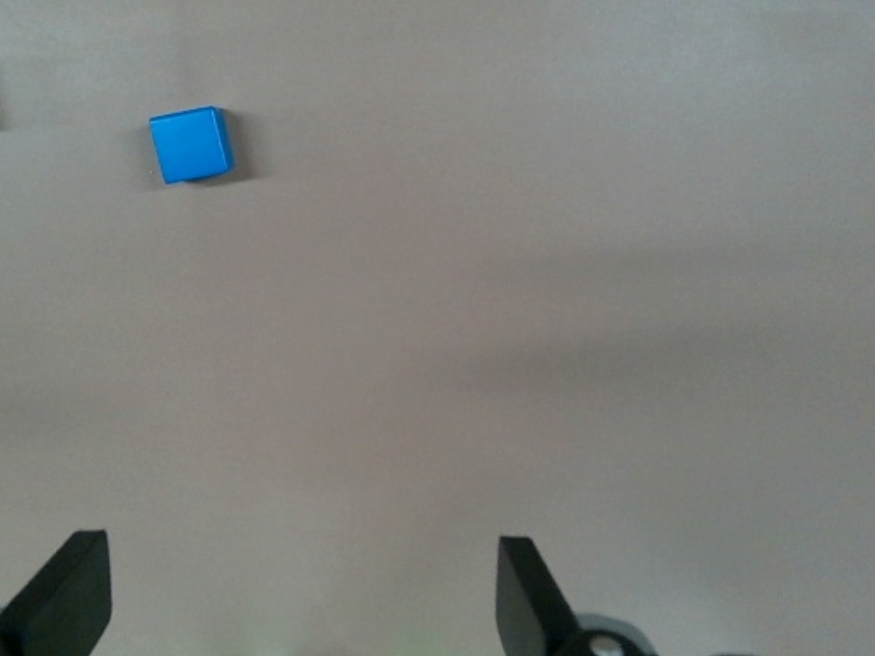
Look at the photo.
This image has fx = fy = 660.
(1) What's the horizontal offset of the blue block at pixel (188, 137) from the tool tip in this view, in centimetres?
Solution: 10.9 cm to the left
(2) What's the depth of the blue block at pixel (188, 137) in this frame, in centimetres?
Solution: 49.1 cm
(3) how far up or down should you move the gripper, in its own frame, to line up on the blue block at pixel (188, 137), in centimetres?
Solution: 14.9 cm up
